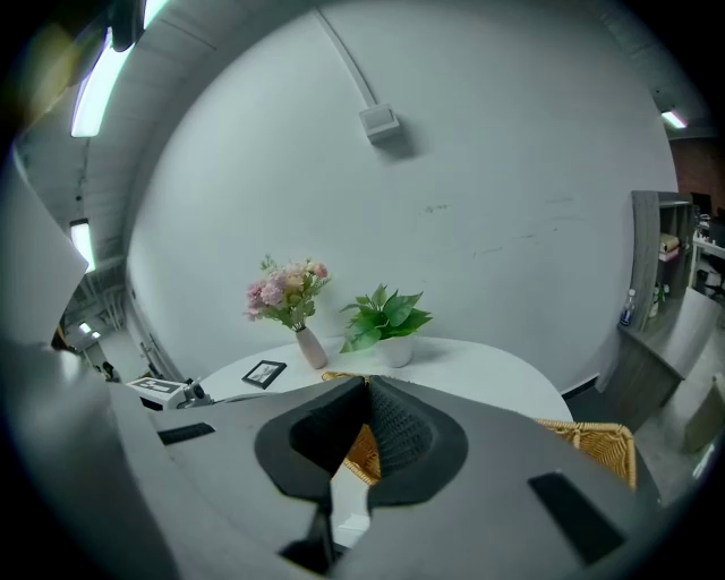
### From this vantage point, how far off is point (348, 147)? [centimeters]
41.2 cm

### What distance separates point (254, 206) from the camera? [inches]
20.8 in

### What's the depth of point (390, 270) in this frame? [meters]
0.508 m

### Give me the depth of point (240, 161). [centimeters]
47.7 cm

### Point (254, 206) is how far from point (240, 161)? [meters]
0.208 m

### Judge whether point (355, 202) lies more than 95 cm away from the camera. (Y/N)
N

